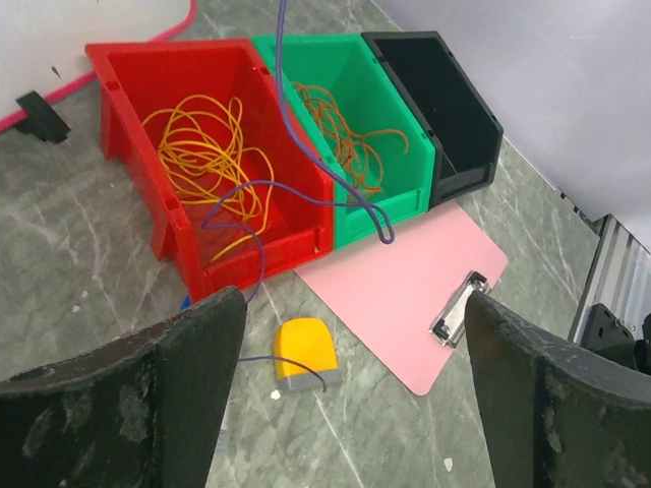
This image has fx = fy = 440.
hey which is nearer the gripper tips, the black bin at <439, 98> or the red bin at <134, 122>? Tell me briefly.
The red bin is nearest.
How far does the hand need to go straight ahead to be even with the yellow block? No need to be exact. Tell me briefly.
65 mm in the pointing direction.
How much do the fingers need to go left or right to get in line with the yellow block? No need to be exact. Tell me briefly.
44 mm to the left, more or less.
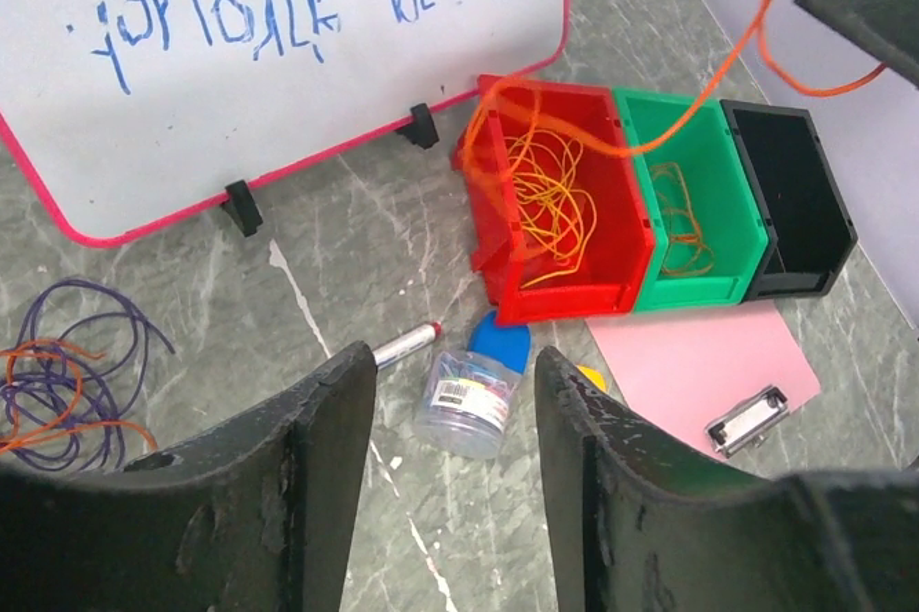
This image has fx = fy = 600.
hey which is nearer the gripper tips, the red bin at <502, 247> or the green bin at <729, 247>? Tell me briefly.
The red bin is nearest.
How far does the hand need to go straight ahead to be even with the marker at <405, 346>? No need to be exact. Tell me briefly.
151 mm in the pointing direction.
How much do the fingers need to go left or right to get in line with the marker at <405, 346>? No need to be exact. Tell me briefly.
46 mm to the left, more or less.
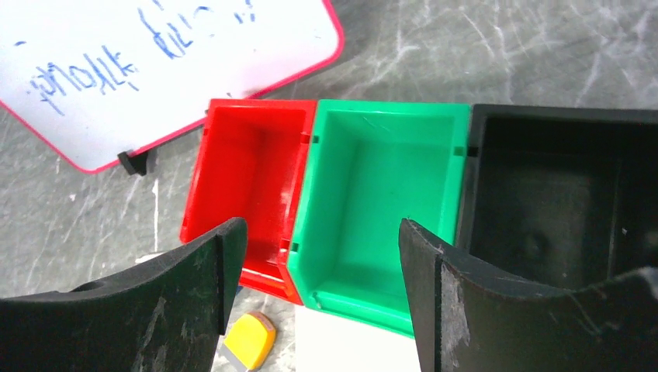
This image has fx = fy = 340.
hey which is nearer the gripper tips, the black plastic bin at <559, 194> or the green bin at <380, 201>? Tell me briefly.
The green bin is nearest.
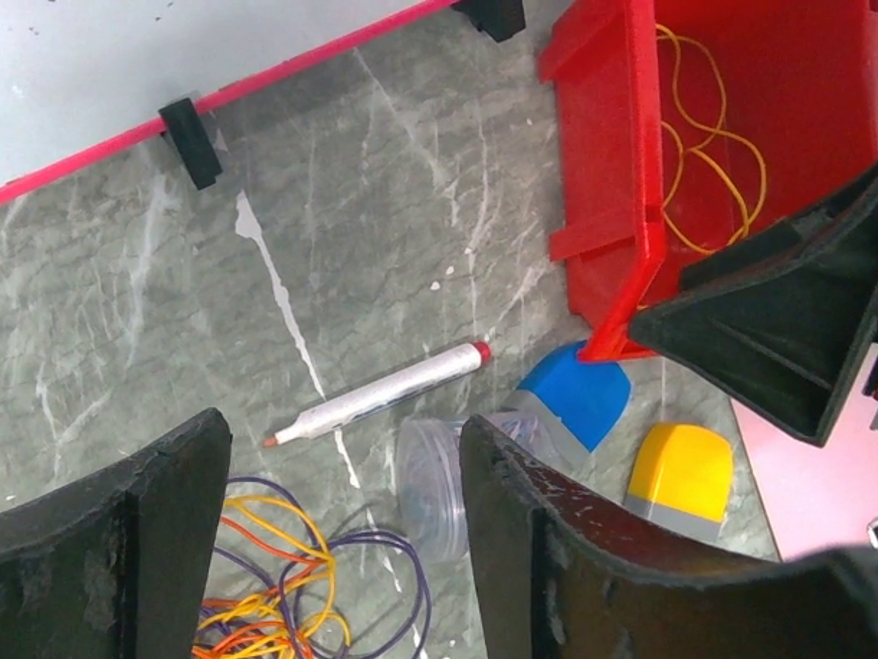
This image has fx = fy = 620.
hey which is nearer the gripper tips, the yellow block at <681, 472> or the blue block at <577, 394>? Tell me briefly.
The blue block is nearest.
